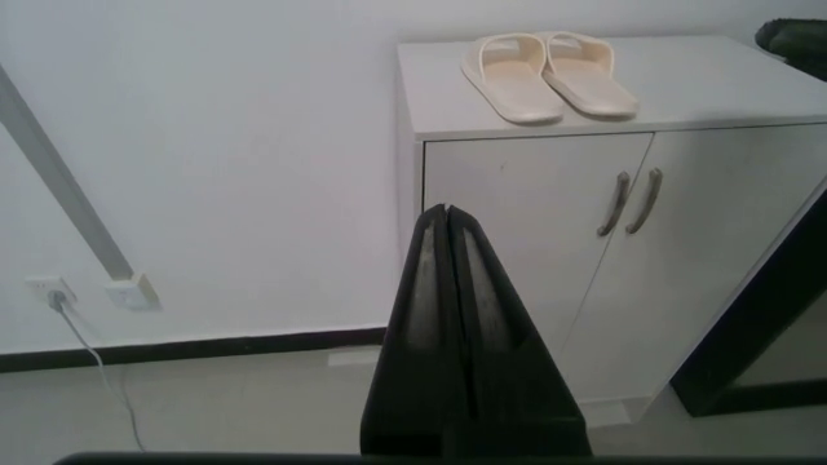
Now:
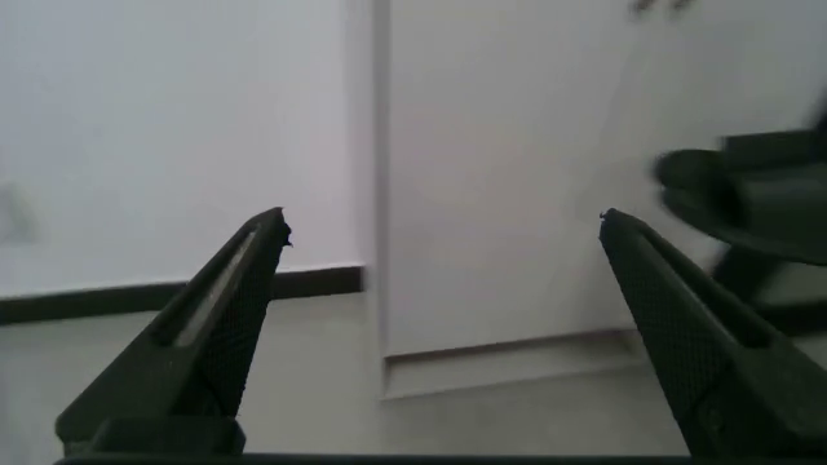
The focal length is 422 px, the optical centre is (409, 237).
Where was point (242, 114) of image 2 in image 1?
[317, 232]
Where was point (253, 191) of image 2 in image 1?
[320, 279]
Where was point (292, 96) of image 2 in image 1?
[355, 221]
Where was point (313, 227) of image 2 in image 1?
[363, 301]
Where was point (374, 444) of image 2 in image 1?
out of view
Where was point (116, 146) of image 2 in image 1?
[225, 252]
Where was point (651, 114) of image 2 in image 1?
[617, 293]
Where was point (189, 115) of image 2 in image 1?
[278, 233]
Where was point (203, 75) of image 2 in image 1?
[291, 209]
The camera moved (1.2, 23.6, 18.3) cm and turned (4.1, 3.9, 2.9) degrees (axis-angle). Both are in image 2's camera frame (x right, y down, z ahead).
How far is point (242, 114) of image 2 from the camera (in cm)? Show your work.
Same point in image 1: (317, 232)
Lens distortion: small
Corrected for the turn = (317, 232) rotated by (-4.1, -3.9, -2.9) degrees = (287, 268)
Shift in y = 268 - 114 = 154 px
Pixels from centre = 268 - 237 = 31 px
Depth = (focal length * move down - pixels from centre * move ahead) / shift = (422 * 23.6 - 31 * 18.3) / 154 = (9959.2 - 567.3) / 154 = 9391.9 / 154 = 61.0 cm
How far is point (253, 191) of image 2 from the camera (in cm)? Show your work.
Same point in image 1: (320, 279)
Lens distortion: small
Corrected for the turn = (320, 279) rotated by (-4.1, -3.9, -2.9) degrees = (292, 316)
Shift in y = 316 - 191 = 125 px
Pixels from centre = 316 - 237 = 79 px
Depth = (focal length * move down - pixels from centre * move ahead) / shift = (422 * 23.6 - 79 * 18.3) / 125 = (9959.2 - 1445.7) / 125 = 8513.5 / 125 = 68.1 cm
